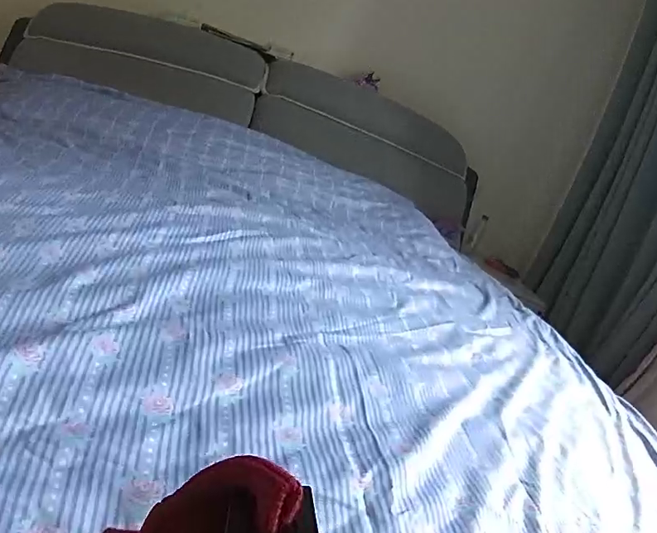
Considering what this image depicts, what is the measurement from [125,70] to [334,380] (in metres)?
1.52

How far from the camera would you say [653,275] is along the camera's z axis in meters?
1.70

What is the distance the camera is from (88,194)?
27.42 inches

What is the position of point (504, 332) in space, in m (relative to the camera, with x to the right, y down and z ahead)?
(0.371, 0.125, 1.019)

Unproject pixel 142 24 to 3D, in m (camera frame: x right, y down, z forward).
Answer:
(-0.633, -0.924, 1.637)

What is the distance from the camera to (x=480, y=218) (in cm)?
241.5

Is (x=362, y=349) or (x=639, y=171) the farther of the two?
(x=639, y=171)

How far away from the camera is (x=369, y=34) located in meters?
2.03

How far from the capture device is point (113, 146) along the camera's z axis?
110.7 cm

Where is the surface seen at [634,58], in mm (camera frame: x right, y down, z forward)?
(1542, -1128, 2087)

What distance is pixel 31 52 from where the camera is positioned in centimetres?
146.9

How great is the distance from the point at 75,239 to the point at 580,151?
8.323ft

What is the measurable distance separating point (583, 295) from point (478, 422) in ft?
5.86

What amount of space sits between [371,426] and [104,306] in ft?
0.87

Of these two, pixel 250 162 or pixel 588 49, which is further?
pixel 588 49

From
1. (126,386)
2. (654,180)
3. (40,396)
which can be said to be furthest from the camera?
(654,180)

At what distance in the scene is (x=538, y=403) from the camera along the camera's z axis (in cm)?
68.8

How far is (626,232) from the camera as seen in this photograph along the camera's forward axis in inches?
76.40

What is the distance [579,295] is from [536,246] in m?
0.51

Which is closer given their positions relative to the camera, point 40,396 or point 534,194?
point 40,396

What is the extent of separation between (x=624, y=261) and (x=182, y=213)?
1903 mm

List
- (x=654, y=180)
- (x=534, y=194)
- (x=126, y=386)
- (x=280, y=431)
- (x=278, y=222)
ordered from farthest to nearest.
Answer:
(x=534, y=194), (x=654, y=180), (x=278, y=222), (x=280, y=431), (x=126, y=386)

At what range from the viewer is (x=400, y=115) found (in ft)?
6.45
